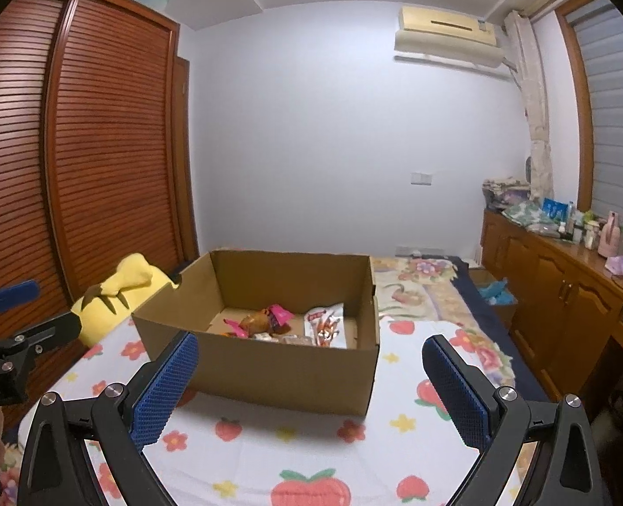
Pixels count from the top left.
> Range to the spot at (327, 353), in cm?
around 24.8cm
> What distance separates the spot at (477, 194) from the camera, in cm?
around 187.0cm
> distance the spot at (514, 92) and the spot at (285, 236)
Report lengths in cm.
around 240.1cm
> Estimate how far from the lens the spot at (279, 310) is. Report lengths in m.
around 0.473m
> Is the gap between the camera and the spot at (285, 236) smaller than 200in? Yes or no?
yes
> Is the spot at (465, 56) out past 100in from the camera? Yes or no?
no
